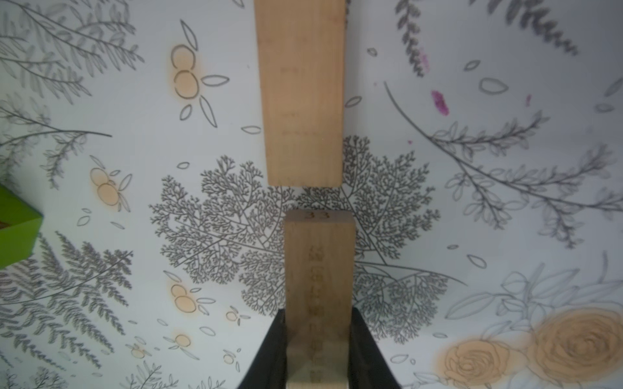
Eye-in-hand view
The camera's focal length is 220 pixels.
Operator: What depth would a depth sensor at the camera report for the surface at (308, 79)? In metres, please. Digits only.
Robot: 0.063
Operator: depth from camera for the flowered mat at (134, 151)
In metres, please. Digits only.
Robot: 0.092
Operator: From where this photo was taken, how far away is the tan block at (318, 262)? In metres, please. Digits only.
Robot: 0.075
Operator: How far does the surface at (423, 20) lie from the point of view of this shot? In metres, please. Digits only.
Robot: 0.068
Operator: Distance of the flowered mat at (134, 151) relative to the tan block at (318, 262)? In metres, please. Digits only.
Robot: 0.088
